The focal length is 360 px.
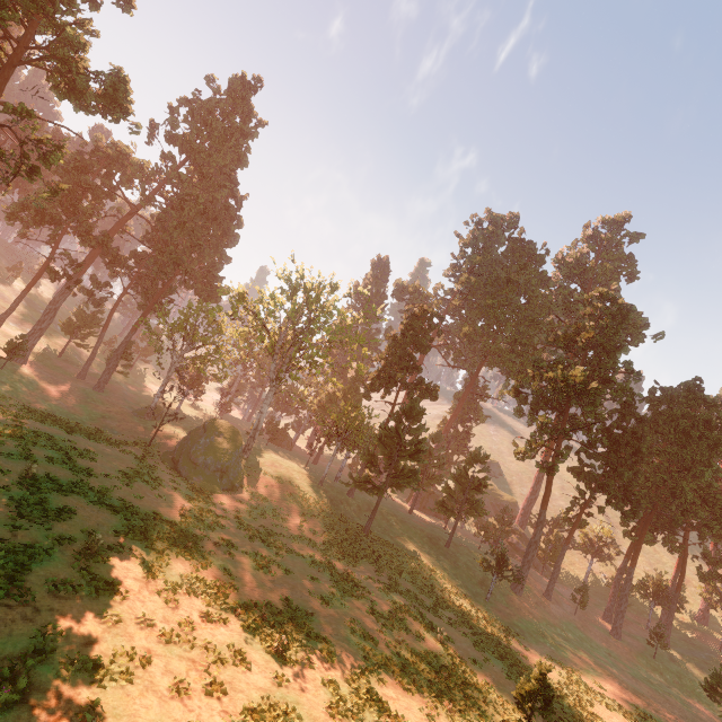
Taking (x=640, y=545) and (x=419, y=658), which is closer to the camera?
(x=419, y=658)

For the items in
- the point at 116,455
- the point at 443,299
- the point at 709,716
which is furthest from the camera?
the point at 443,299

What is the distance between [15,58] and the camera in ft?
76.3

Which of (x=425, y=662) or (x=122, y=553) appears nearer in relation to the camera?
(x=122, y=553)

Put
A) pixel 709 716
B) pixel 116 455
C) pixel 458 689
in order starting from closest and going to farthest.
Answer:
pixel 458 689 → pixel 116 455 → pixel 709 716

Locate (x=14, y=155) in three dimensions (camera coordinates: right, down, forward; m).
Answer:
(-23.32, -13.84, 24.27)

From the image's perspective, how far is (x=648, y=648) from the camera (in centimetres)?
3988

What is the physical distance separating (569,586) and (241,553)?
52.0 metres

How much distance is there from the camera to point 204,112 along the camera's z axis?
43.8m

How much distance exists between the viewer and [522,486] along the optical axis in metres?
76.3

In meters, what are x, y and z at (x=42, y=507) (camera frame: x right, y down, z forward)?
(-14.41, 6.61, 16.33)

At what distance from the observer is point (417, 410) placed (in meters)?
36.9

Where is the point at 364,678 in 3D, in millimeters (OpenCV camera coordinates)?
(177, 14267, 16219)

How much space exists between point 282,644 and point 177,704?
6.08 meters

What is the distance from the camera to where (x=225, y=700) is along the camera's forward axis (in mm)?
11750

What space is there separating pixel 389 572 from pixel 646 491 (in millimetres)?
32271

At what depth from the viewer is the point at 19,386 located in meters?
32.2

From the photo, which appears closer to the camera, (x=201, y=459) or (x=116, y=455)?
(x=116, y=455)

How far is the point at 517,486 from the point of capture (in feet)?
249

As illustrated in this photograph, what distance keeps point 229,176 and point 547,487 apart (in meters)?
51.2

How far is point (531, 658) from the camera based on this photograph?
26312 mm

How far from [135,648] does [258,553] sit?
1181 centimetres

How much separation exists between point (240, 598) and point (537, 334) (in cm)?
5412
